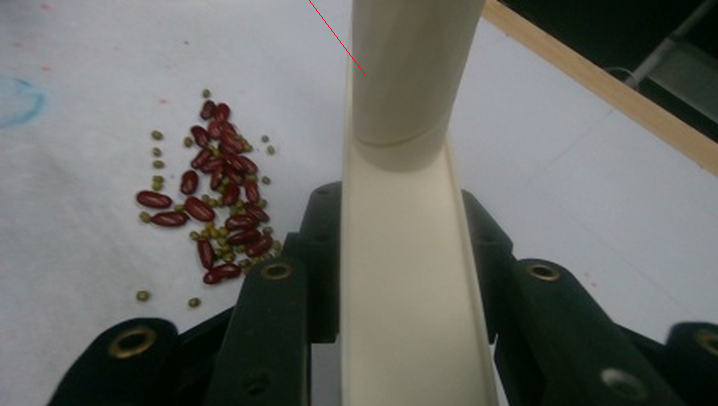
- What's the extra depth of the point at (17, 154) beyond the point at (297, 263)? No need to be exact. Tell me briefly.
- 11 centimetres, approximately.
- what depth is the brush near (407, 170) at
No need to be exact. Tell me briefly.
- The brush near (407, 170) sits about 9 centimetres away.
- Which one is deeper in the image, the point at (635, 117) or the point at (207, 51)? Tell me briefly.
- The point at (635, 117) is deeper.
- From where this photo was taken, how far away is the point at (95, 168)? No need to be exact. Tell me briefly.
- Roughly 19 centimetres from the viewpoint.
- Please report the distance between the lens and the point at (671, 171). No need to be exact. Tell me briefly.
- I'd say 28 centimetres.
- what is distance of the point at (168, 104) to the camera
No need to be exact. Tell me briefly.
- Its depth is about 22 centimetres.
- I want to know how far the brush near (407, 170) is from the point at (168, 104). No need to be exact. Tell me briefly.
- My estimate is 19 centimetres.
